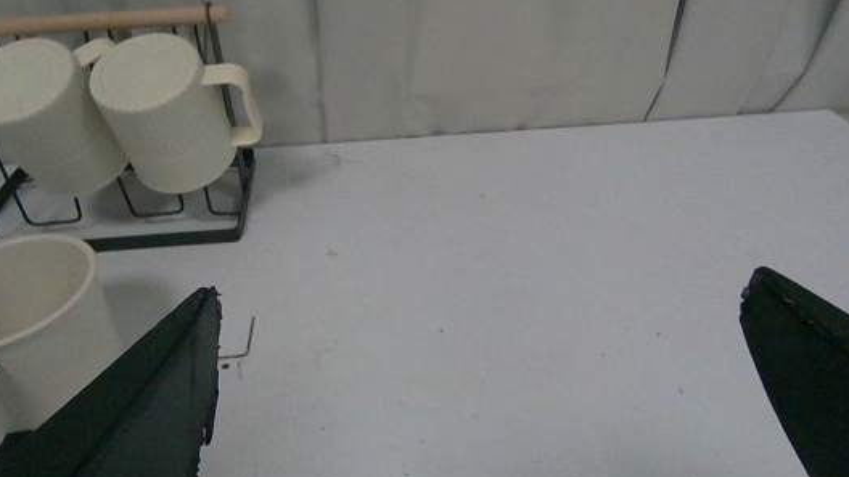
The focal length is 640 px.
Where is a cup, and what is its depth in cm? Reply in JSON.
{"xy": [153, 90], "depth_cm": 42.6}
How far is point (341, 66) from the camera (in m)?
0.593
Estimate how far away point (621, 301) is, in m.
0.461
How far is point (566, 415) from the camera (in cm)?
38.0
